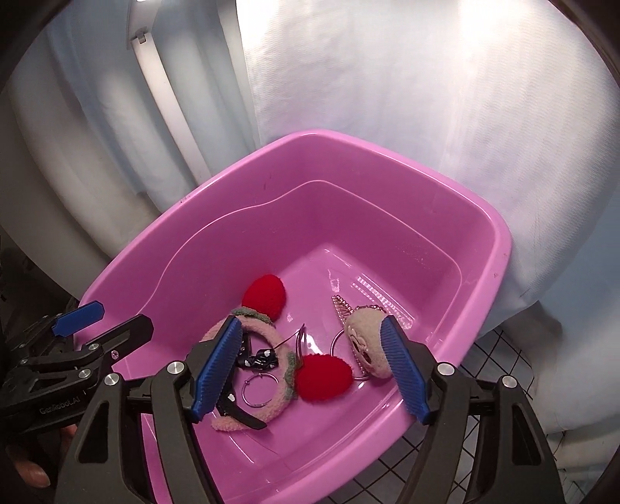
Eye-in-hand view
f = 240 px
**need distance point (476, 430) to point (328, 254)
(Unit: cm) Just the number.**
33.0

**need distance point (428, 382) to point (184, 250)
(Unit: cm) Just the number.**
24.4

**need distance point (337, 95) to point (348, 118)
(Unit: cm) Just the number.**
3.0

**Distance of point (246, 77) from the lens? (Unit: cm) Just the number.**
26.4

**what depth is point (328, 254) at
(Unit: cm) Just the number.**
36.0

